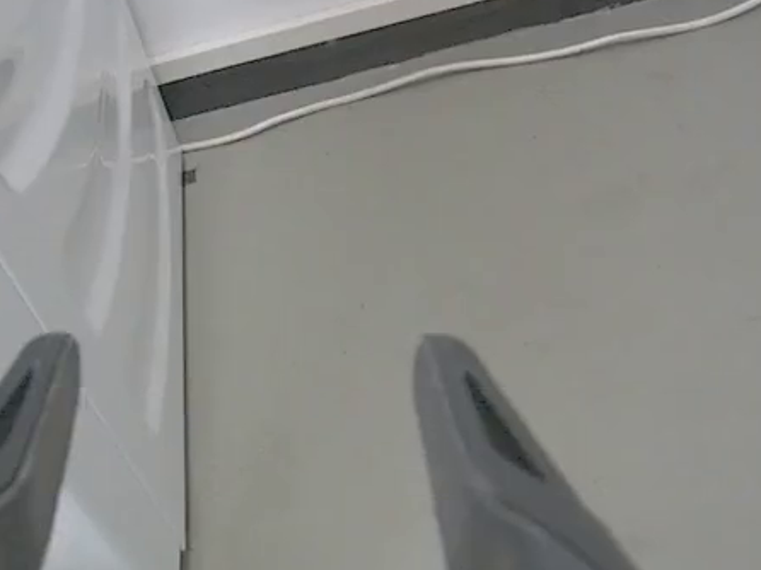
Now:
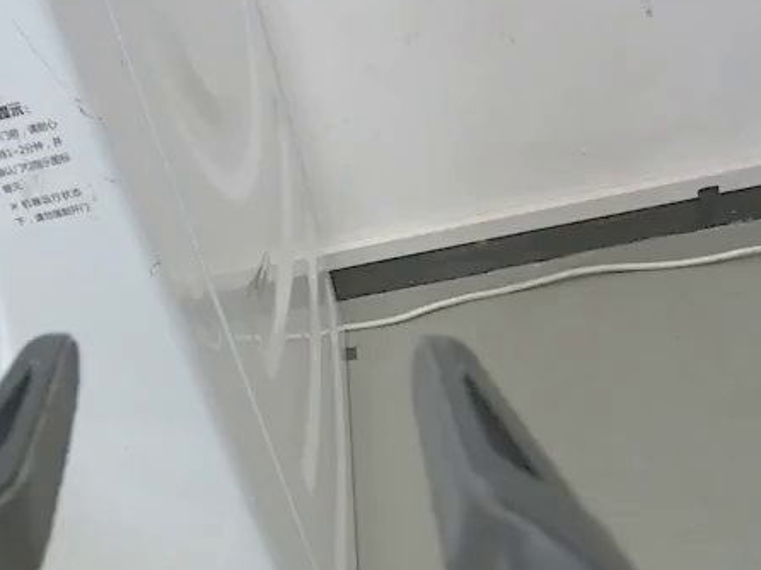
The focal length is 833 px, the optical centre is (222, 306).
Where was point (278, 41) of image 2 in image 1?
out of view
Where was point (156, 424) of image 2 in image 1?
out of view
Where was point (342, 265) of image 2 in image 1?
[172, 77]
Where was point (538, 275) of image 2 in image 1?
[391, 78]
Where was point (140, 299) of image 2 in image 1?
out of view
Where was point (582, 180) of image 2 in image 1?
out of view
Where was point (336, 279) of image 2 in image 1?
[168, 94]
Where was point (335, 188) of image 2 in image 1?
out of view
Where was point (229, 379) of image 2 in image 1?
out of view
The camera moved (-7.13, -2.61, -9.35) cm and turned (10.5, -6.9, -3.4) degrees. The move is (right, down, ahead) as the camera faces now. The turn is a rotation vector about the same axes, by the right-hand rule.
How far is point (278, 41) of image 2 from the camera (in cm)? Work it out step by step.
Match in image 1: out of view, so can't triangulate
Estimated depth ≈ 79.4 cm
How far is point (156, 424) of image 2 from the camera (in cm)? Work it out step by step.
Match in image 1: out of view, so can't triangulate
Estimated depth ≈ 36.4 cm
